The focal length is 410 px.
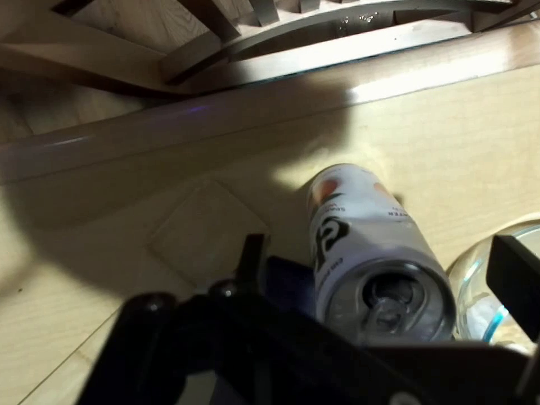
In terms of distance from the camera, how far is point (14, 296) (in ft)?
1.110

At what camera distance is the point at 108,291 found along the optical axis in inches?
13.14

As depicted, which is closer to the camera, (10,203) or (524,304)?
(524,304)

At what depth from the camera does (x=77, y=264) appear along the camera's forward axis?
0.327 metres

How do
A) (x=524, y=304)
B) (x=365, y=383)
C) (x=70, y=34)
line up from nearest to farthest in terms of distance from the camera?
(x=365, y=383) < (x=524, y=304) < (x=70, y=34)

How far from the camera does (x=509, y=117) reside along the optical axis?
0.276 m

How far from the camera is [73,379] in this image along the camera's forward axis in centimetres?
35.3

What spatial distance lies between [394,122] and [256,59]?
373 mm

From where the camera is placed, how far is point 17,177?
1.008 feet

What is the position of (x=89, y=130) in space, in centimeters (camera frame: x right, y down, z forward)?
(-12.6, -5.1, 30.1)

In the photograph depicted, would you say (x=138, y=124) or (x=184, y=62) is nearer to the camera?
(x=138, y=124)

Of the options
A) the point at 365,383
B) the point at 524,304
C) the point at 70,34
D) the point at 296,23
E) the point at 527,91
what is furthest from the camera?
the point at 296,23

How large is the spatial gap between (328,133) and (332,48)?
0.358m

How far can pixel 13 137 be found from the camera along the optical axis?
1.122 m

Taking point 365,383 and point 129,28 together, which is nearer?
point 365,383

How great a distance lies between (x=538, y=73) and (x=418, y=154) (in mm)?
94

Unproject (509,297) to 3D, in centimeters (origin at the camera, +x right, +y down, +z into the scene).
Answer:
(8.4, 3.3, 13.9)

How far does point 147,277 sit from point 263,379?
0.245m

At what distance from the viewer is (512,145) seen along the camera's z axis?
0.926 ft

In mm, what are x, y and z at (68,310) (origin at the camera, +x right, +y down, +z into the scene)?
(-159, 86, 341)

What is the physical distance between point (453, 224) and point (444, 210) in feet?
0.046

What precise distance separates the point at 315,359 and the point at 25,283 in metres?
0.323

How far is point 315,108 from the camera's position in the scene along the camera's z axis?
0.282 metres
